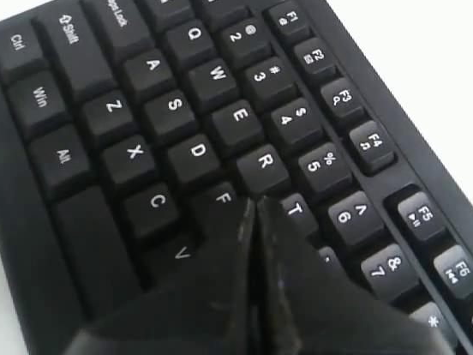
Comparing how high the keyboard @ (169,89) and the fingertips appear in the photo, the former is higher.
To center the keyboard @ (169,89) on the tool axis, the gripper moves 3.0 cm to the left and 3.5 cm up.
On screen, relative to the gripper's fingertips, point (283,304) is lower.
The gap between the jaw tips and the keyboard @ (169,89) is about 6.6 cm.
